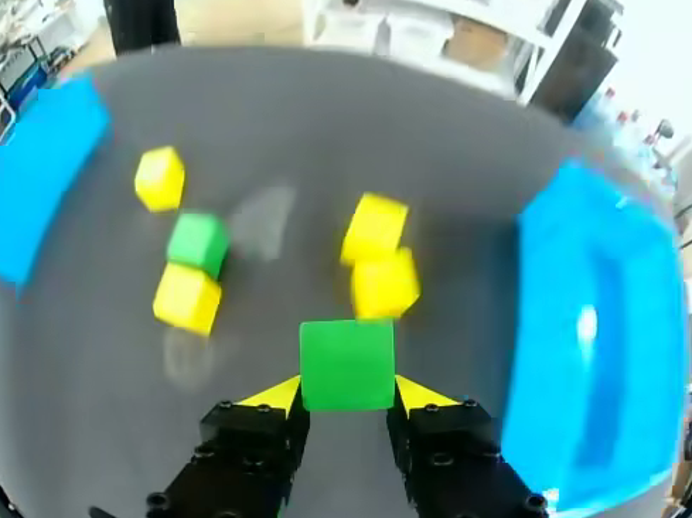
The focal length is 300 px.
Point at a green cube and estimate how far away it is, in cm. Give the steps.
Position in the image: (348, 364)
Edges: (300, 367), (394, 364)
Size in pixels = sqrt((394 - 300)^2 + (367 - 364)^2) = 94 px
True size: about 3.5 cm
Depth = focal length * true size / size in pixels = 300 * 3.5 / 94 = 11.2 cm
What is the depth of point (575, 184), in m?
0.152
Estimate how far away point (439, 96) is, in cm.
26.4
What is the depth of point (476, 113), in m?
0.262
